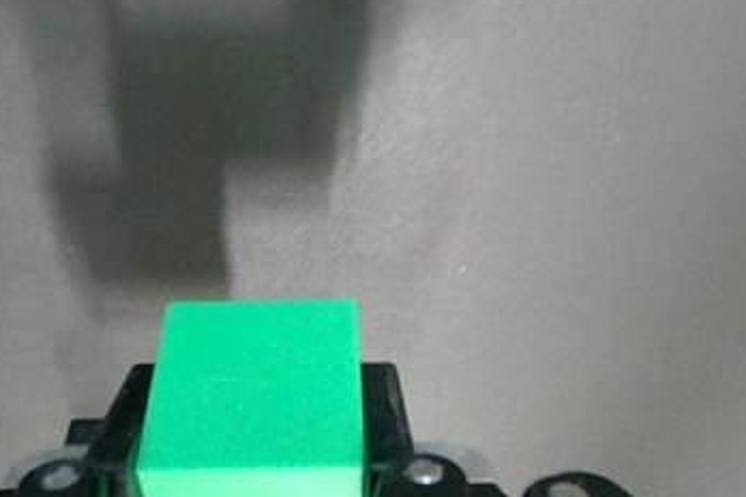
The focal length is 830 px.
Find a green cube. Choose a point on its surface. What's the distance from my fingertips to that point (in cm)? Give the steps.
Where the fingertips would meet: at (265, 447), depth: about 16.4 cm
Green cube: at (254, 438), depth: about 12.7 cm
Forward = object depth - fingertip depth = 12.7 - 16.4 = -3.7 cm
Right of the fingertips: about 0.1 cm
Down from the fingertips: about -1.5 cm
Total distance = sqrt(forward^2 + right^2 + down^2) = sqrt((-3.7)^2 + 0.1^2 + (-1.5)^2) = 4.0 cm
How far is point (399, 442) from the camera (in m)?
0.128
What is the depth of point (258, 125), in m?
0.178
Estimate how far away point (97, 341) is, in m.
0.216
